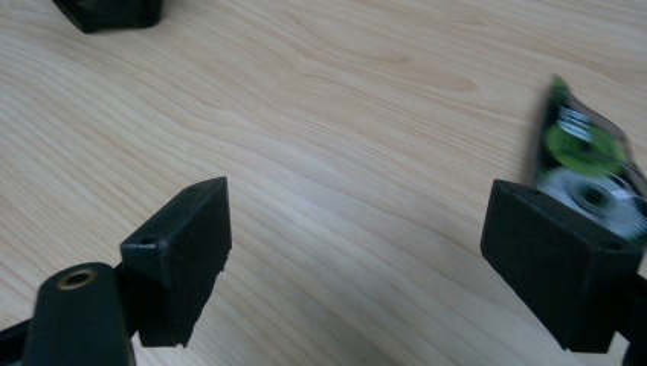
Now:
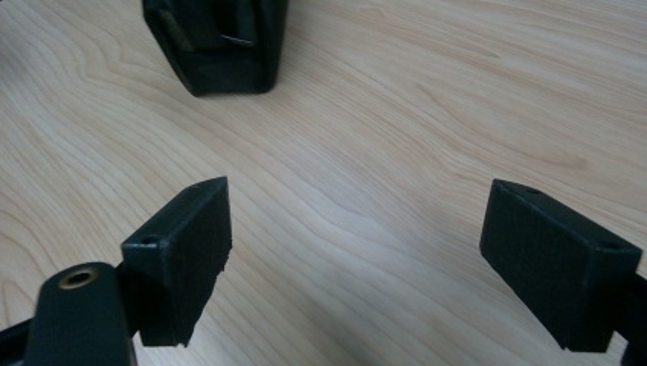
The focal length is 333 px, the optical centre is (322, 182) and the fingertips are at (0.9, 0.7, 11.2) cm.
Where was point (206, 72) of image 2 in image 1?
[91, 6]
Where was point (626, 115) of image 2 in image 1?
[447, 23]
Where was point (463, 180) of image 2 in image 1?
[309, 78]
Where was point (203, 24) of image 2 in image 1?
out of view
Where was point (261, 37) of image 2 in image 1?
out of view
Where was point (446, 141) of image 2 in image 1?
[301, 51]
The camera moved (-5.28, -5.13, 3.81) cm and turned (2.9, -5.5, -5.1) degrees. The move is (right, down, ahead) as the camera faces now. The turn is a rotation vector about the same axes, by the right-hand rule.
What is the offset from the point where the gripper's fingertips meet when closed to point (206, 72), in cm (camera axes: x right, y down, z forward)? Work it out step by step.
Match in image 1: (91, 6)
Lens distortion: small
With the camera's turn undone = (91, 6) rotated by (-2.9, 5.5, 5.1) degrees = (155, 19)
Shift in y = 19 − 72 = -53 px
Pixels from centre = 19 − 182 = -163 px
Depth = (focal length × move down − pixels from centre × move ahead) / shift = (333 × (-5.13) − (-163) × 3.81) / (-53) = (-1708.29 − (-621.03)) / (-53) = -1087.26 / (-53) = 20.5 cm
Right of the camera = (x − centre x) × depth / focal length = (206 − 322) × 20.5 / 333 = -7.1 cm
Down from the camera = (y − centre y) × depth / focal length = (72 − 182) × 20.5 / 333 = -6.8 cm
Offset = (right, down, depth) − fingertips = (-7.1, -6.8, 20.5) − (0.9, 0.7, 11.2) = (-8.0, -7.5, 9.3) cm
Between the fingers? no
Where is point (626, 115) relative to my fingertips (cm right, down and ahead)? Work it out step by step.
Match in image 1: (447, 23)
Lens distortion: small
With the camera's turn undone = (447, 23) rotated by (-2.9, 5.5, 5.1) degrees = (495, 50)
Shift in x = 495 − 626 = -131 px
Pixels from centre = 495 − 322 = 173 px
Depth = (focal length × move right − pixels from centre × move ahead) / shift = (333 × (-5.28) − 173 × 3.81) / (-131) = (-1758.24 − 659.13) / (-131) = -2417.37 / (-131) = 18.5 cm
Right of the camera = (x − centre x) × depth / focal length = (626 − 322) × 18.5 / 333 = 16.9 cm
Down from the camera = (y − centre y) × depth / focal length = (115 − 182) × 18.5 / 333 = -3.7 cm
Offset = (right, down, depth) − fingertips = (16.9, -3.7, 18.5) − (0.9, 0.7, 11.2) = (16.0, -4.4, 7.3) cm
Between the fingers? no
